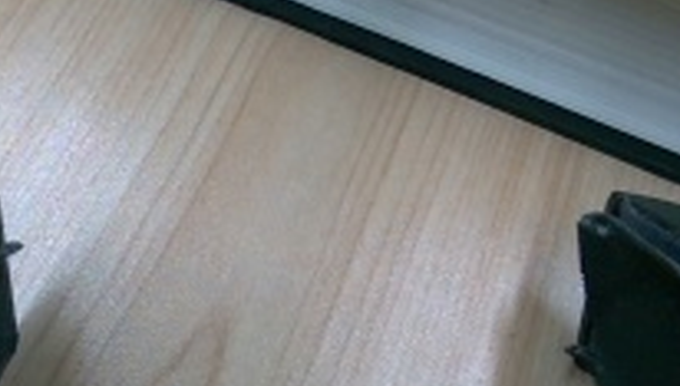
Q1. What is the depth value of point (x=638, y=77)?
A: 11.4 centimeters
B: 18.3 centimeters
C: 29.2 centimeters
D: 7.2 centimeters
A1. A: 11.4 centimeters

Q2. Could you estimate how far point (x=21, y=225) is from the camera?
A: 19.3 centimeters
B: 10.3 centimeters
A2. B: 10.3 centimeters

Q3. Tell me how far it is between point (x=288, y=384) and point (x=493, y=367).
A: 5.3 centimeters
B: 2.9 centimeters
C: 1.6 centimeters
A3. B: 2.9 centimeters

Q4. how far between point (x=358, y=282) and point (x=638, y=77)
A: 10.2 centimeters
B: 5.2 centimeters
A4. B: 5.2 centimeters

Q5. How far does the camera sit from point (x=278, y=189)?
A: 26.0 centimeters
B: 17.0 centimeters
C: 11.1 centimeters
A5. C: 11.1 centimeters

